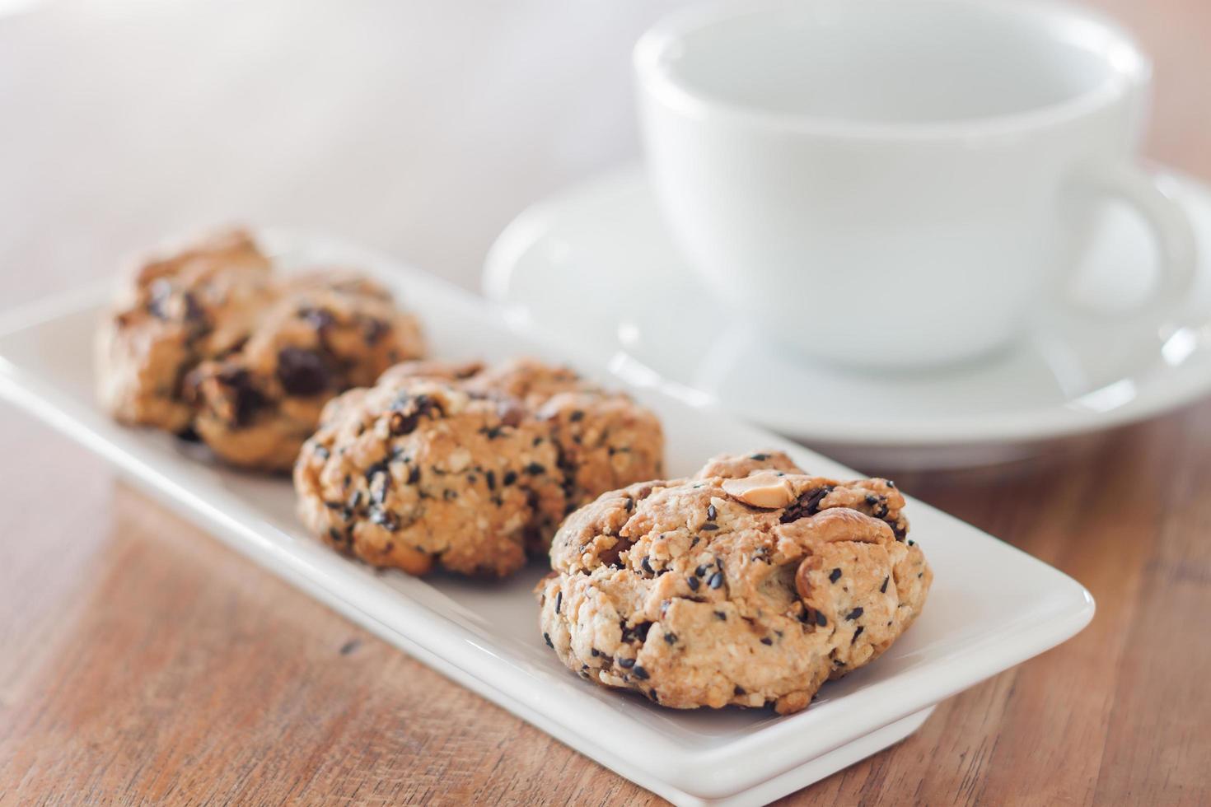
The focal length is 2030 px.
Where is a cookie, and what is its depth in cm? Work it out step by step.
Pixel: (731, 585)
Opposite edges: (543, 608), (924, 564)
Size in the image = sqrt((924 - 543)^2 + (608 - 564)^2) = 384 px
Physical size: about 5.5 cm
Depth = focal length * physical size / size in the image = 2030 * 5.5 / 384 = 29.1 cm
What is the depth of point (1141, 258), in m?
0.441
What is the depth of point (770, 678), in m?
0.282
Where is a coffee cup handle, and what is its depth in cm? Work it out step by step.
Pixel: (1162, 235)
Opposite edges: (1130, 164), (1162, 325)
Size in the image = sqrt((1162 - 1130)^2 + (325 - 164)^2) = 164 px
Physical size: about 3.1 cm
Depth = focal length * physical size / size in the image = 2030 * 3.1 / 164 = 38.4 cm
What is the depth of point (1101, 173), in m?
0.384
